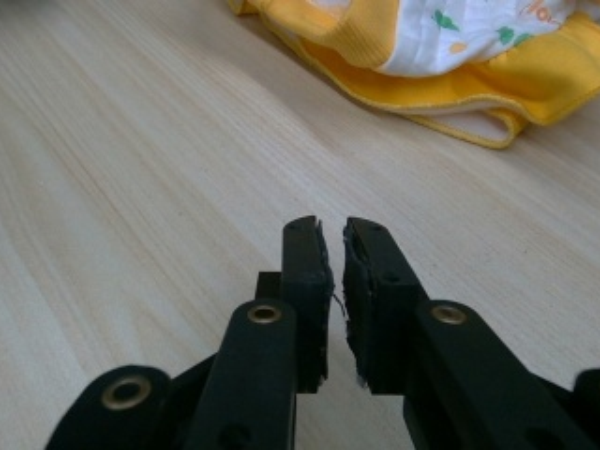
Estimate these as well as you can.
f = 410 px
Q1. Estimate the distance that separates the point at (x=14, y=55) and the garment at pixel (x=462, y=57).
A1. Around 8.3 in.

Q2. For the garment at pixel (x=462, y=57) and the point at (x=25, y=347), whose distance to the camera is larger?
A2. The garment at pixel (x=462, y=57).

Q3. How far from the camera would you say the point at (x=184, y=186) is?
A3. Around 6.2 in.

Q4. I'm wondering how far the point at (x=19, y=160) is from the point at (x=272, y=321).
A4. Around 6.2 in.

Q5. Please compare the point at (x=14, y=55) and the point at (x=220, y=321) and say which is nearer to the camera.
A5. The point at (x=220, y=321).

